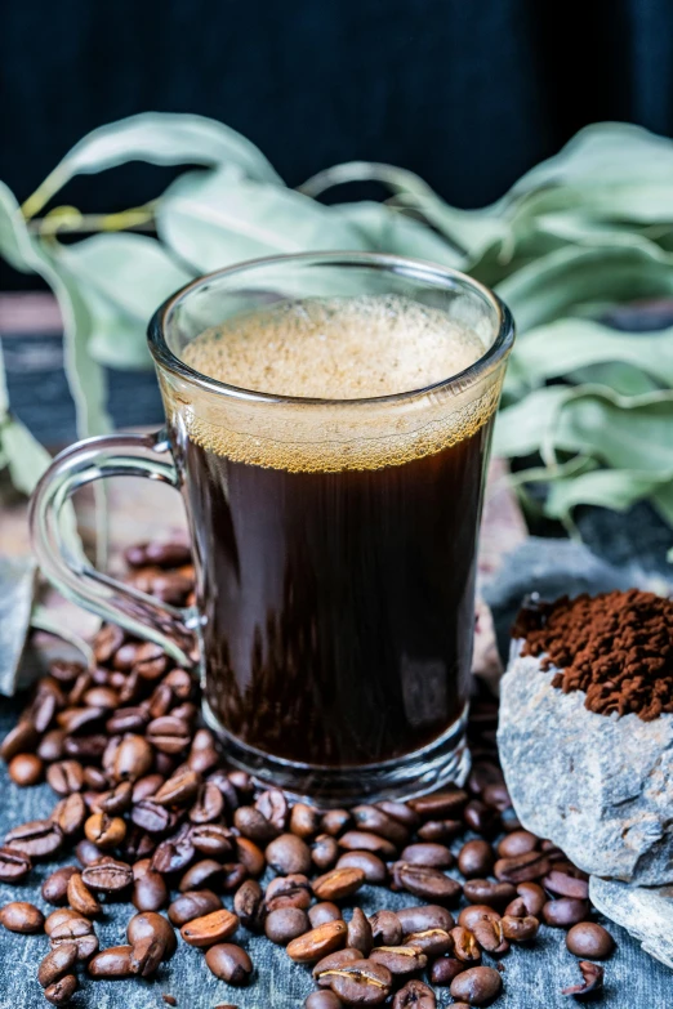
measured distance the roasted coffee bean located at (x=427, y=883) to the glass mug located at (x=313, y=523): 7.0 cm
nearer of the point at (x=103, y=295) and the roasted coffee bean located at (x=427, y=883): The roasted coffee bean located at (x=427, y=883)
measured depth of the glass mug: 34.4 cm
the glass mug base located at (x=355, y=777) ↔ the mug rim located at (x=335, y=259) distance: 10.1 cm
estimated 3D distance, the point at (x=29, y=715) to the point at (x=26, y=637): 2.1 cm
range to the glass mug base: 37.4 cm
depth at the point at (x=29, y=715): 40.2 cm
